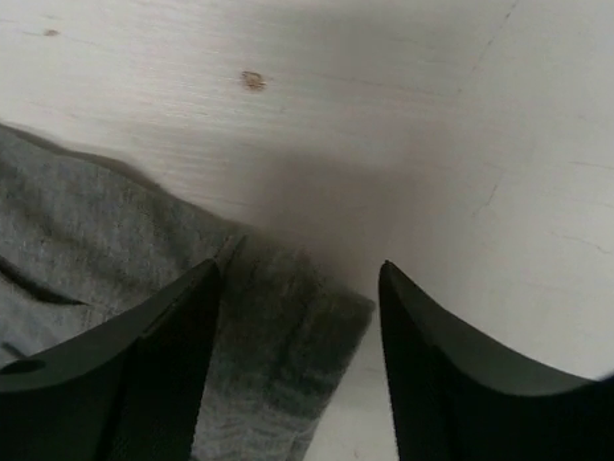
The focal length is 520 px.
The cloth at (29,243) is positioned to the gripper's left.
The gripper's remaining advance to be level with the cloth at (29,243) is one centimetre.
